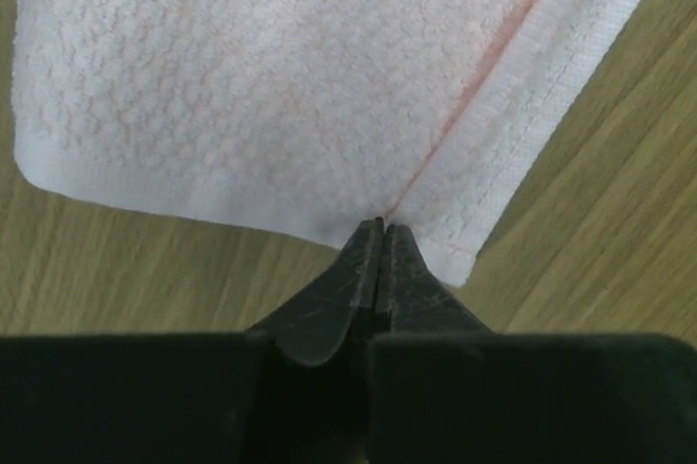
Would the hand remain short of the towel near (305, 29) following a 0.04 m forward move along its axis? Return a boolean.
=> False
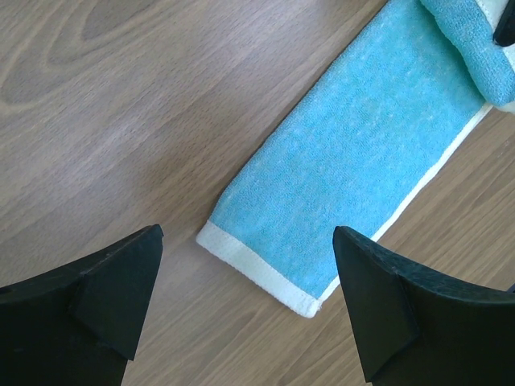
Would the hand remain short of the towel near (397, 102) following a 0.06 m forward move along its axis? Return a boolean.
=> True
